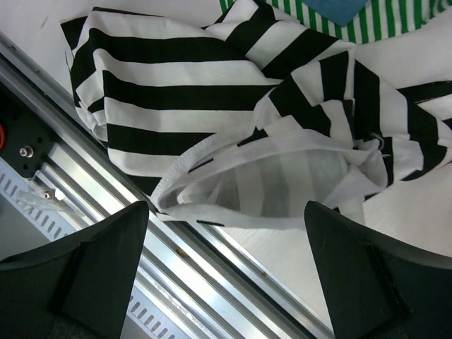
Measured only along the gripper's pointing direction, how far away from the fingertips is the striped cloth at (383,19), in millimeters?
146 mm
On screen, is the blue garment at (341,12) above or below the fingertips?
above
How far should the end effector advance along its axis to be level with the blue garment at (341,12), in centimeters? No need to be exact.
16 cm
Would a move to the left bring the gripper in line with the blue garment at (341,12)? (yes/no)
no
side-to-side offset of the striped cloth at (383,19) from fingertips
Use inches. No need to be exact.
5 in right
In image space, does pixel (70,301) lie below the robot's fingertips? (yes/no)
yes
